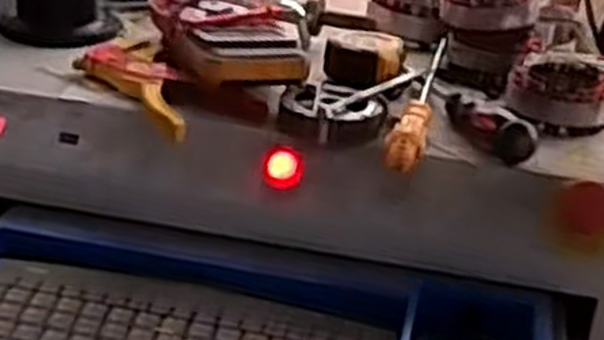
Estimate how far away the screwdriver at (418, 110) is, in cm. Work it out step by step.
Opposite edges: (440, 39), (415, 166)
Actual size across the line of sight ≈ 10.6 cm
Size in pixels = √((440 − 415)² + (166 − 39)²) = 129 px
Focal length ≈ 1010 px
Distance from the camera = focal length × actual size ÷ size in pixels = 1010 × 10.6 ÷ 129 = 83.0 cm
